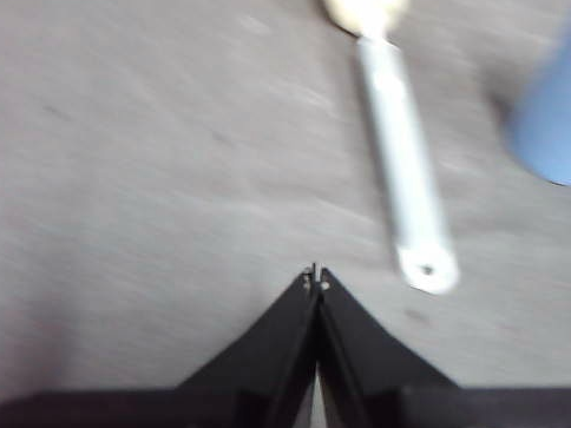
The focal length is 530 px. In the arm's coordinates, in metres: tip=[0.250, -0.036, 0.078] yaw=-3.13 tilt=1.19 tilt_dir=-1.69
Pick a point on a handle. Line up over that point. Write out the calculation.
Handle: pixel (420, 230)
Going straight down, the gripper lands at: (256, 395)
Error right in the image: about 0.067 m
Error up in the image: about 0.080 m
Image right, in the arm's axes = (cos(yaw), sin(yaw)) = (cos(-3.13), sin(-3.13)) = (-1.000, -0.012)
Image up, in the arm's axes = (-sin(yaw), cos(yaw)) = (0.012, -1.000)
Move = error right * image right + error up * image up = 0.067 * (-1.000, -0.012) + 0.080 * (0.012, -1.000) = (-0.066, -0.081) m
New position = tip + move = (0.250, -0.036) + (-0.066, -0.081) = (0.184, -0.117) m
Length of the move = sqrt((-0.066)^2 + (-0.081)^2) = 0.104 m
Lined up before moving (within 0.02 m)? 0.104 >= 0.02, so no
